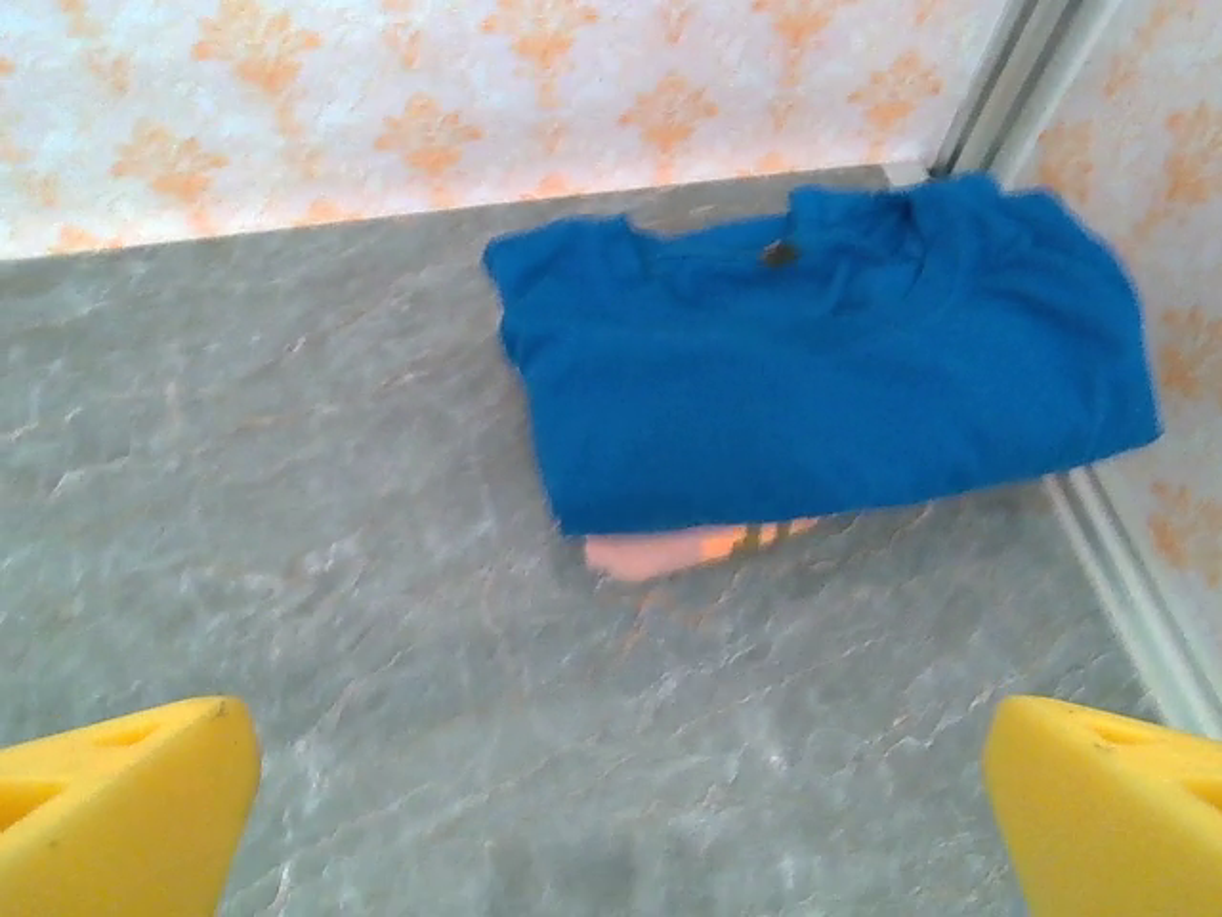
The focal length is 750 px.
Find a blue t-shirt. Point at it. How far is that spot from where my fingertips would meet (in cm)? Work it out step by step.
Where the fingertips would meet: pixel (621, 733), depth ≈ 9.3 cm
Blue t-shirt: pixel (930, 342), depth ≈ 30.4 cm
Forward = object depth − fingertip depth = 30.4 − 9.3 = 21.1 cm
Right of the fingertips ≈ 12.7 cm
Down from the fingertips ≈ -8.0 cm
Total distance = √(forward² + right² + down²) = √(21.1² + 12.7² + (-8.0)²) = 25.9 cm
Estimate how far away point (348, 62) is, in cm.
38.1
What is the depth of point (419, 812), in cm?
29.0
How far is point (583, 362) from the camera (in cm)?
29.2
